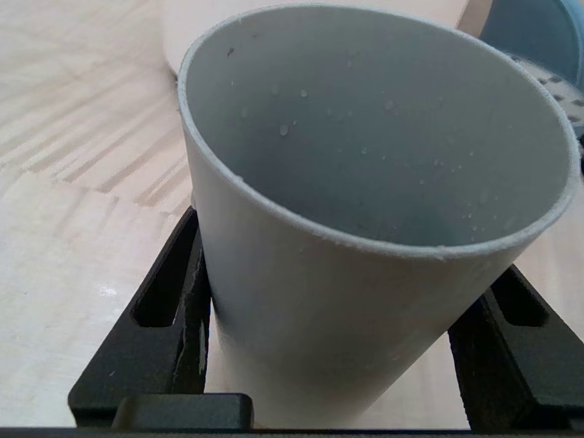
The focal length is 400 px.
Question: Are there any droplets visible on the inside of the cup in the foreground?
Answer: Yes, several small droplets are visible on its inner wall.

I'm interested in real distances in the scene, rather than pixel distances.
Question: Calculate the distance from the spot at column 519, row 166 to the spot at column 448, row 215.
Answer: 0.03 m.

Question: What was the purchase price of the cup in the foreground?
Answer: The photo cannot show that.

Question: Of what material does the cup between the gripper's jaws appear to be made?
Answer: It appears to be plastic.

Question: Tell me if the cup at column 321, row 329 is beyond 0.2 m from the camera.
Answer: No.

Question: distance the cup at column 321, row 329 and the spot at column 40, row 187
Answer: 0.20 m.

